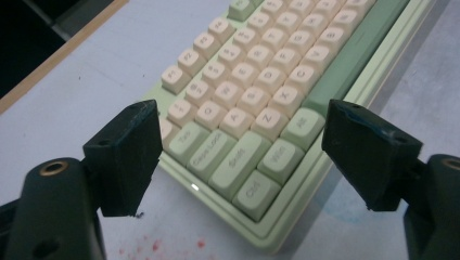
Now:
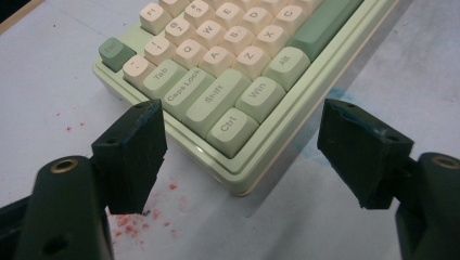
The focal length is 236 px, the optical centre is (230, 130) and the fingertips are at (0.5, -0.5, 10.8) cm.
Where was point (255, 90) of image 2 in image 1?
[275, 153]
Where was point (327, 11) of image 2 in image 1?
[337, 70]
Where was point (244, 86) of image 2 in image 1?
[265, 148]
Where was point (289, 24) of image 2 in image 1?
[302, 85]
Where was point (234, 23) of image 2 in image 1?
[250, 83]
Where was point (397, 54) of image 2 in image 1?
[409, 105]
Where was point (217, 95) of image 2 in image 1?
[240, 159]
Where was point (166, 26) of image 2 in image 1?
[186, 87]
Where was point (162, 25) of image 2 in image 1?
[182, 85]
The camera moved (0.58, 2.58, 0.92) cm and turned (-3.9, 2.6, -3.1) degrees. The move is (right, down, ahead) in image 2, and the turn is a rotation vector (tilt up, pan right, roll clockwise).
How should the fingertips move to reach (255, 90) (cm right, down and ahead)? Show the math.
Same point in image 1: (275, 153)
Lens distortion: small
With the camera's turn undone = (275, 153) rotated by (3.9, -2.6, 3.1) degrees = (263, 139)
Parallax in y = 139 - 90 = 49 px
Pixels from centre = 139 - 130 = 9 px
Depth = (focal length × move down - pixels from centre × move ahead) / parallax = (236 × 2.58 - 9 × 0.92) / 49 = (608.88 - 8.28) / 49 = 600.6 / 49 = 12.3 cm
Right of the camera = (x - centre x) × depth / focal length = (255 - 230) × 12.3 / 236 = 1.3 cm
Down from the camera = (y - centre y) × depth / focal length = (90 - 130) × 12.3 / 236 = -2.1 cm
Offset = (right, down, depth) - fingertips = (1.3, -2.1, 12.3) - (0.5, -0.5, 10.8) = (0.8, -1.6, 1.5) cm
Between the fingers? no
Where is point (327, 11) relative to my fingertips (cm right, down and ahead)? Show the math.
Same point in image 1: (337, 70)
Lens distortion: small
With the camera's turn undone = (337, 70) rotated by (3.9, -2.6, 3.1) degrees = (330, 60)
Parallax in y = 60 - 11 = 49 px
Pixels from centre = 60 - 130 = -70 px
Depth = (focal length × move down - pixels from centre × move ahead) / parallax = (236 × 2.58 - (-70) × 0.92) / 49 = (608.88 - (-64.4)) / 49 = 673.28 / 49 = 13.7 cm
Right of the camera = (x - centre x) × depth / focal length = (327 - 230) × 13.7 / 236 = 5.6 cm
Down from the camera = (y - centre y) × depth / focal length = (11 - 130) × 13.7 / 236 = -6.9 cm
Offset = (right, down, depth) - fingertips = (5.6, -6.9, 13.7) - (0.5, -0.5, 10.8) = (5.1, -6.4, 2.9) cm
Between the fingers? no
